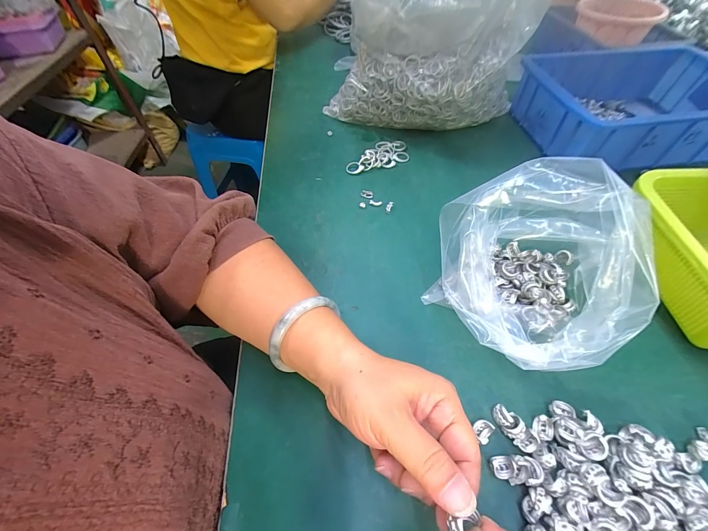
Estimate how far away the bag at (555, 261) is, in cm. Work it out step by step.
Opposite edges: (421, 297), (659, 297)
Real span ≈ 19.6 cm
Span in the image = 659 - 421 = 238 px
Focal length ≈ 300 px
Depth = focal length * real span / span in the image = 300 * 19.6 / 238 = 24.7 cm
